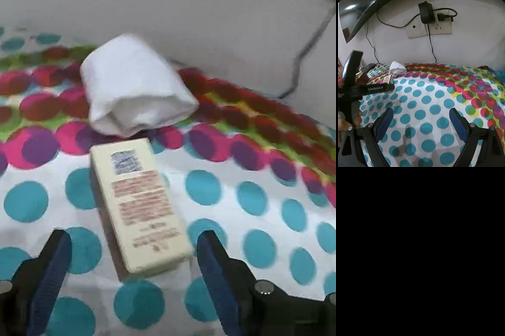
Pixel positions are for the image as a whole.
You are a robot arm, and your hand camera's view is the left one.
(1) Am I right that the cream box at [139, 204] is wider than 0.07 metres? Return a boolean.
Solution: False
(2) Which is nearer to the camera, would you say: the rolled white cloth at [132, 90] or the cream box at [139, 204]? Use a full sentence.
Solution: Of the rolled white cloth at [132, 90] and the cream box at [139, 204], the shallower in depth is the cream box.
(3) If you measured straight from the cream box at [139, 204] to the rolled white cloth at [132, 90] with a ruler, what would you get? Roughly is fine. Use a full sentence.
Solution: A string stretched from the cream box at [139, 204] to the rolled white cloth at [132, 90] would measure 0.06 metres.
